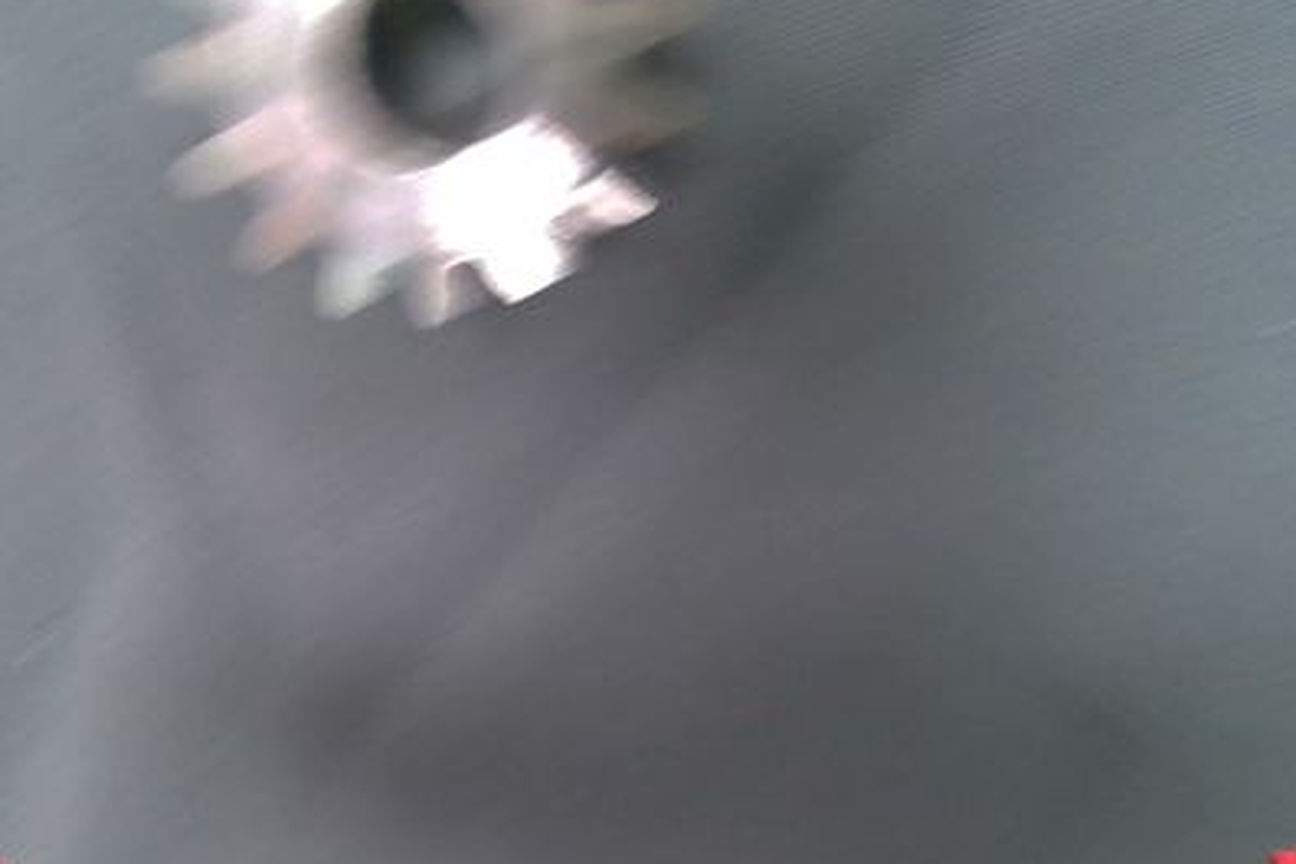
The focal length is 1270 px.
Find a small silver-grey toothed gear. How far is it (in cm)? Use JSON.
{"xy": [427, 76], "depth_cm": 10.5}
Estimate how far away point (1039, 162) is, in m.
0.130
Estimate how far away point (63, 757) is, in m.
0.159
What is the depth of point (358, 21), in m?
0.102
